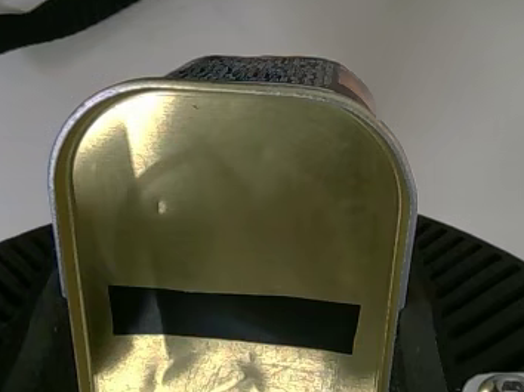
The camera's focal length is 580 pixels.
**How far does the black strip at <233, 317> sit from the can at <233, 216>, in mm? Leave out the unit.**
17

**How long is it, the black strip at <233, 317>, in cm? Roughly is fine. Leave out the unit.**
4

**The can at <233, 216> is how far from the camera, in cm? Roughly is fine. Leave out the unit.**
9

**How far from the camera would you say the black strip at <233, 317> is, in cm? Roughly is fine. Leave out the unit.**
9

